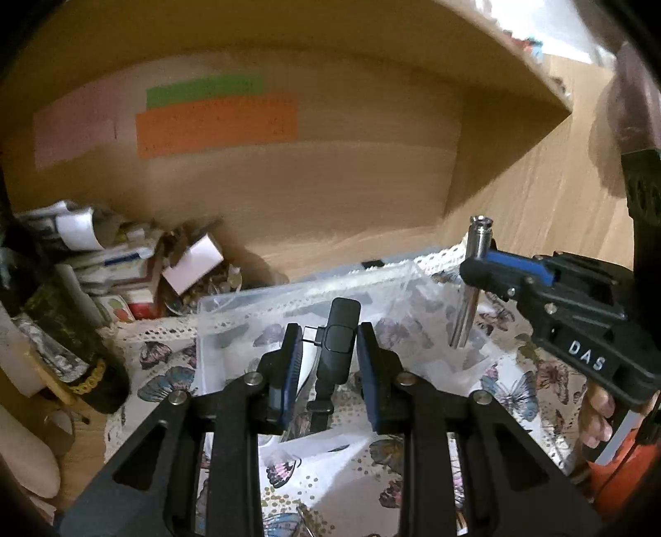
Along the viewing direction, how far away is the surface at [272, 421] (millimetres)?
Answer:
About 66 millimetres.
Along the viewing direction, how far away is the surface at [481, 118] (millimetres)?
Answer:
About 336 millimetres.
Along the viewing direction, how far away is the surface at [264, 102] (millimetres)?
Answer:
About 254 millimetres.
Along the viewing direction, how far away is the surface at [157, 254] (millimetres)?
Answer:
About 242 millimetres.
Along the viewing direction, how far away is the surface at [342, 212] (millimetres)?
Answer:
About 393 millimetres.
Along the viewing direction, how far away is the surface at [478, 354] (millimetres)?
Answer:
About 214 millimetres.
